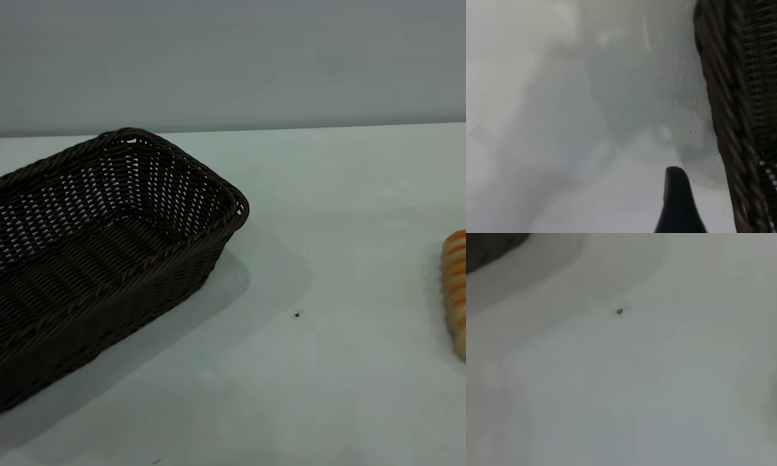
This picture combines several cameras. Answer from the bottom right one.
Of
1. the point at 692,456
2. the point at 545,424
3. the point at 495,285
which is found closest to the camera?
the point at 692,456

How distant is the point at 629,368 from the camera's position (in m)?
0.452

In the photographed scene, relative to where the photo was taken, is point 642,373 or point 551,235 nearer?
point 642,373

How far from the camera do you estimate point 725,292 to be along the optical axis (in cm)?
45.4

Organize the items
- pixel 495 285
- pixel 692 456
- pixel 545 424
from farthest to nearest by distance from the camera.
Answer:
pixel 495 285 → pixel 545 424 → pixel 692 456

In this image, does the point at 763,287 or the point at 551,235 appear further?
the point at 551,235

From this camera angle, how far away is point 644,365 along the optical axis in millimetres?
449

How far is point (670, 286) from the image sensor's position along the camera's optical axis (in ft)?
1.531

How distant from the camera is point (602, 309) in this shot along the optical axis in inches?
18.67

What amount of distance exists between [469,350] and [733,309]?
0.630 ft

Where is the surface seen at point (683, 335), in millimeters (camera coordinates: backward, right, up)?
(-450, 42, 10)

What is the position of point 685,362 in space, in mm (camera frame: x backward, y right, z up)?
(-442, 43, -9)

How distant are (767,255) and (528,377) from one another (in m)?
0.187

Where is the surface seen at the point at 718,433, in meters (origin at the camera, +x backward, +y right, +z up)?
(-0.418, 0.063, -0.054)

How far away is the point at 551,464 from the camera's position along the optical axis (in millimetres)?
441

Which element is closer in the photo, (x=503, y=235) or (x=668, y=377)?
(x=668, y=377)

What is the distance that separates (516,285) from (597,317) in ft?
0.230

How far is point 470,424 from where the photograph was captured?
0.468 m

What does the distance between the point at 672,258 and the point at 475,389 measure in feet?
0.551

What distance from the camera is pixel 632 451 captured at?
42.9cm

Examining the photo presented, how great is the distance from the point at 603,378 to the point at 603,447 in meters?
0.049

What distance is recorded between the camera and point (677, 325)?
1.489ft

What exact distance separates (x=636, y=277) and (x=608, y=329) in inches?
1.71
